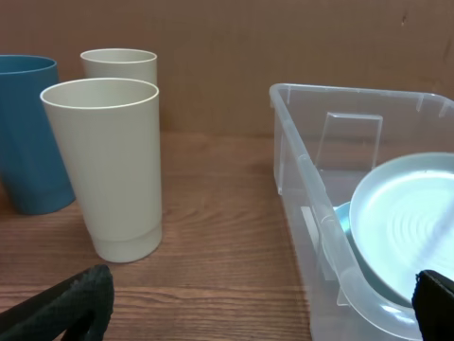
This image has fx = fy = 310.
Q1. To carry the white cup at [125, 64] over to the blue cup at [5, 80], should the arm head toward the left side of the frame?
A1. Yes.

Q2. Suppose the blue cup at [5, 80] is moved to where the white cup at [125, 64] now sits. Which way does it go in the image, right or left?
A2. Right.

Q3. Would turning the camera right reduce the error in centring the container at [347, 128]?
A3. Yes.

